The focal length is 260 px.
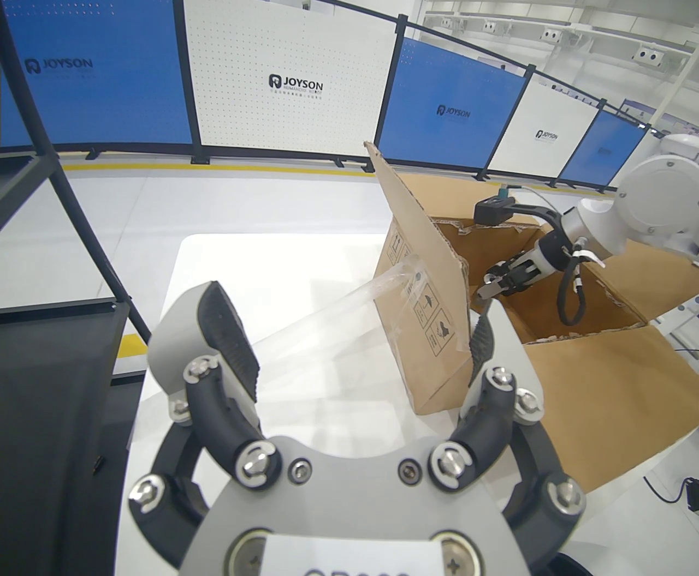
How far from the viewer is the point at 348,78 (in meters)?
1.920

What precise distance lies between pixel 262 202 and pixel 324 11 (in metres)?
1.302

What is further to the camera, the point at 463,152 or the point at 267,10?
the point at 463,152

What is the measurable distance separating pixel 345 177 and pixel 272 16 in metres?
1.150

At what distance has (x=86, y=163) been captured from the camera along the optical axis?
69.96 inches

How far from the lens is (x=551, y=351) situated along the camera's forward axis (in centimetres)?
25.0

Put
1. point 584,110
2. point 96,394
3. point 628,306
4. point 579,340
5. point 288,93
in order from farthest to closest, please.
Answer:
point 584,110
point 288,93
point 96,394
point 628,306
point 579,340

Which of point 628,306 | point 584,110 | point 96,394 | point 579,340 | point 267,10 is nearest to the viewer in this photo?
point 579,340

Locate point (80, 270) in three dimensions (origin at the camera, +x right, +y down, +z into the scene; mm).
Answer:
(-1265, -86, 1129)

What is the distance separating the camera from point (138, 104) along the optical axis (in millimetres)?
1676

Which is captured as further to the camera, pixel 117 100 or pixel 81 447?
pixel 117 100

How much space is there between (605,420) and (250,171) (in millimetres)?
2408

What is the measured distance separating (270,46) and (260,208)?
1080 mm

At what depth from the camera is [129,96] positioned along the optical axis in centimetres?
162.6

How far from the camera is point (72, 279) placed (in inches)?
42.94

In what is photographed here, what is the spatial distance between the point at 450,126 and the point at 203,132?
214.0 cm

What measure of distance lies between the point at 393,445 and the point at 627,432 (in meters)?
0.231

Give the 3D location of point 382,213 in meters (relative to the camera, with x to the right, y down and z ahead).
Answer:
(0.220, -0.578, 1.986)

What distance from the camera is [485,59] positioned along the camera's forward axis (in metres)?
2.104

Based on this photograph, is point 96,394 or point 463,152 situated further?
point 463,152

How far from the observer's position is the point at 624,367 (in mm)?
253

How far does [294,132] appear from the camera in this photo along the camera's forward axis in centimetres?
210.8

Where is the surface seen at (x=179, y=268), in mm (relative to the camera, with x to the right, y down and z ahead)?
(-304, -37, 445)
